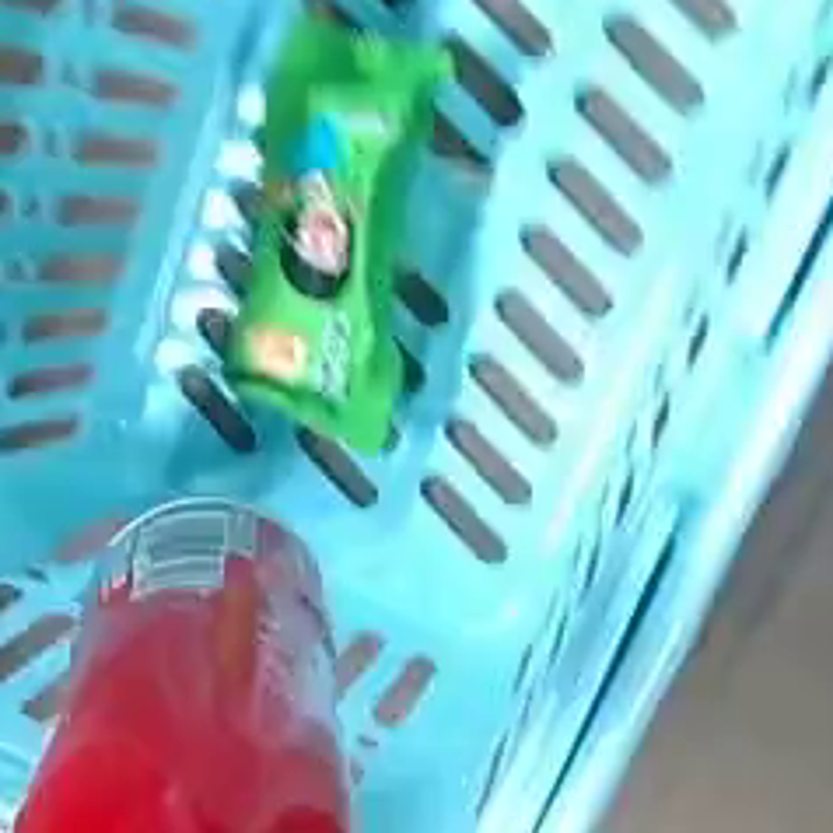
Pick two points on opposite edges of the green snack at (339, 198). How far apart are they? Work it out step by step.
Physical size: about 11.7 cm
Edge pixels: (307, 424), (363, 36)
Size in pixels = sqrt((363 - 307)^2 + (424 - 36)^2) = 392 px
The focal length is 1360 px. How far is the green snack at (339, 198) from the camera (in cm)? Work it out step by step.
Distance = focal length * physical size / size in pixels = 1360 * 11.7 / 392 = 40.6 cm
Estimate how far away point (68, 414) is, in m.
0.459
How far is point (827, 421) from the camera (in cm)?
40.6
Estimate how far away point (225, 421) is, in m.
0.477
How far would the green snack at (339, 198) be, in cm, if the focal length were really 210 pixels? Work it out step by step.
Distance = focal length * physical size / size in pixels = 210 * 11.7 / 392 = 6.3 cm
